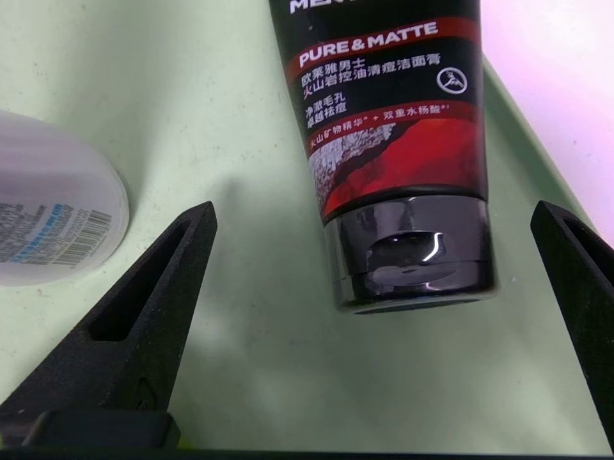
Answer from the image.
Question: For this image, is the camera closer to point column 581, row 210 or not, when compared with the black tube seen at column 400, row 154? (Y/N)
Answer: N

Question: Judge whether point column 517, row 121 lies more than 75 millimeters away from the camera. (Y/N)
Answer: Y

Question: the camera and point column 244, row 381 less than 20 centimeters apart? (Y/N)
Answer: Y

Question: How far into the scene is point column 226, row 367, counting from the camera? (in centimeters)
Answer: 14.5 centimeters

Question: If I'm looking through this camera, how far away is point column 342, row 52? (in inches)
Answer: 5.0 inches

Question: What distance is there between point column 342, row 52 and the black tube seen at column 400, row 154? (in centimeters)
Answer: 4.3 centimeters

